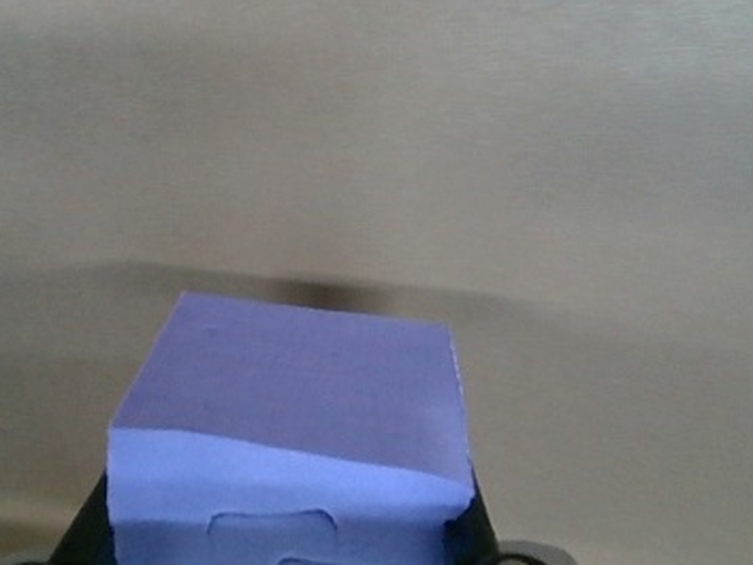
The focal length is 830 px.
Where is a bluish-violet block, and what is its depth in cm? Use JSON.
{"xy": [291, 476], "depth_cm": 12.5}
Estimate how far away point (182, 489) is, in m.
0.125
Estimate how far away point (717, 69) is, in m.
0.212
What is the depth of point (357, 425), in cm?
13.5
